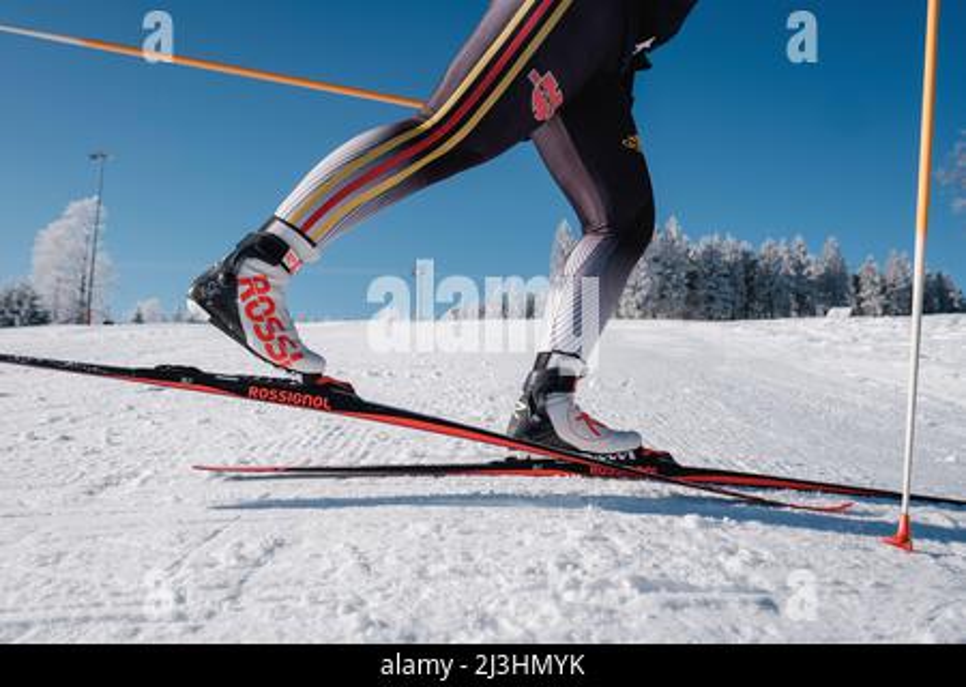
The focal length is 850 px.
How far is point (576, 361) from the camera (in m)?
1.85
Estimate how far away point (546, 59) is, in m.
1.65
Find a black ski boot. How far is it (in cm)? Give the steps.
Position in the image: (260, 297)
Endpoints: (245, 239), (282, 368)
Size in the image = √((282 - 245)² + (368 - 239)²) = 134 px
True size ≈ 26.0 cm
Depth = focal length · true size / size in the image = 850 · 26.0 / 134 = 164.9 cm
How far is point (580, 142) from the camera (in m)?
1.93
